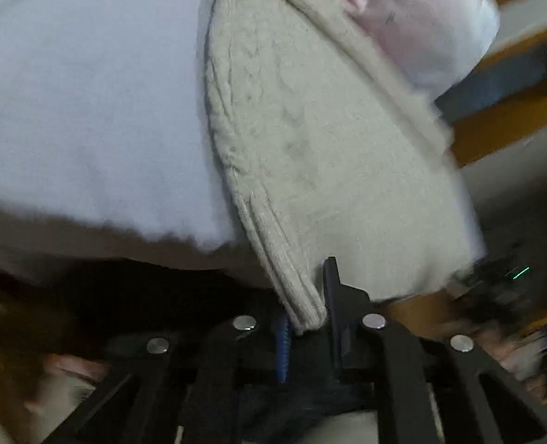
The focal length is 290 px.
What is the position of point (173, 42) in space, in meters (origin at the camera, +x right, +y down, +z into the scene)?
(-0.046, -0.076, 0.101)

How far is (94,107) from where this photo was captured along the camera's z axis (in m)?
0.072

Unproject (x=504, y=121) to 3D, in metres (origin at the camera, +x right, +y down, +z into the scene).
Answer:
(1.502, -0.643, 1.330)

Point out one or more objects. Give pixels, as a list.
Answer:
- pale lilac bedsheet (71, 71)
- cream cable-knit sweater (325, 136)

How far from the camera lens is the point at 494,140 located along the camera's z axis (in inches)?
54.60

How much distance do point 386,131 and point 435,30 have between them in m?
0.405

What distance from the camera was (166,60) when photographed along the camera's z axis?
0.096 metres

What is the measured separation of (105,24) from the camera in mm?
75

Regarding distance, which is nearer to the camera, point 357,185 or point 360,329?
point 360,329

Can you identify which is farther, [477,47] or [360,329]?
[477,47]

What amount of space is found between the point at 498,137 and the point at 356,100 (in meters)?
1.835

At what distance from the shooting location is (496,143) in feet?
4.511

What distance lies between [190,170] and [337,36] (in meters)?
0.249

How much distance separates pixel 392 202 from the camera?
0.677 feet

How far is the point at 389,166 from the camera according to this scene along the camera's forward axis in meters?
0.227

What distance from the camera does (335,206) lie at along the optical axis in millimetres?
147

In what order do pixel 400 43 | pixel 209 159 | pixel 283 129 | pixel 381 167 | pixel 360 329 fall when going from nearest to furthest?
pixel 360 329 < pixel 209 159 < pixel 283 129 < pixel 381 167 < pixel 400 43

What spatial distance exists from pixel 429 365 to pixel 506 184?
256.2 cm
